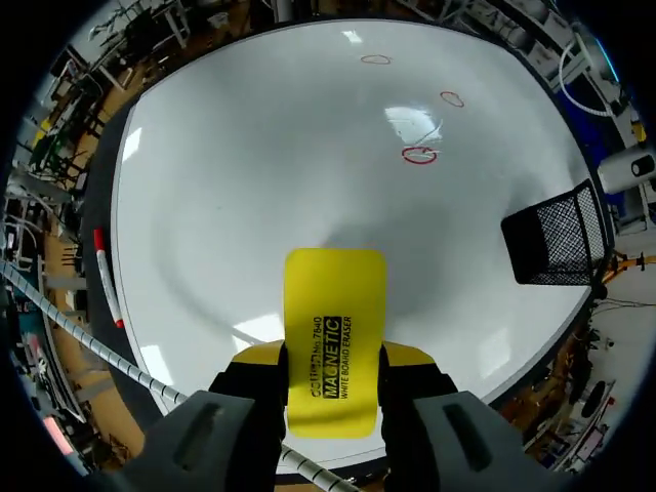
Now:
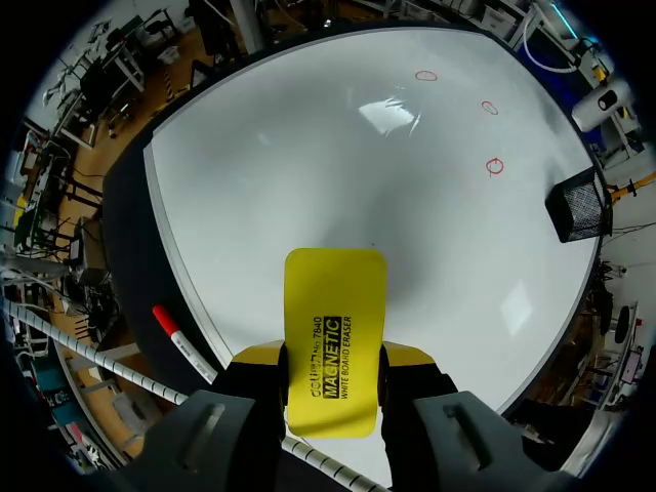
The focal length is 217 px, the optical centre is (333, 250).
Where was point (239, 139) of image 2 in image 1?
[178, 111]
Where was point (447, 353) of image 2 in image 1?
hidden
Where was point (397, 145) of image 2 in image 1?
[287, 120]
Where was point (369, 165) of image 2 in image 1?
[249, 137]
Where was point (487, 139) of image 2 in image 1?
[423, 126]
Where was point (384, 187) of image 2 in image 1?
[251, 158]
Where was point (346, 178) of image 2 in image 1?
[225, 148]
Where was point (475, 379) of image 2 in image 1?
hidden
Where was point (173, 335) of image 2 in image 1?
[98, 252]
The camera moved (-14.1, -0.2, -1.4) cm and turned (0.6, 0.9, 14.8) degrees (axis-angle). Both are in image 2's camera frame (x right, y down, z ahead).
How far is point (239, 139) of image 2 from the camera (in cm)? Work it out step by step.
In image 1: (178, 111)
Lens distortion: too large to triangulate
Depth ~ 19.3 cm
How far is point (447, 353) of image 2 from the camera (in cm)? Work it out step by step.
In image 1: hidden, so can't triangulate
Depth ~ 16.7 cm
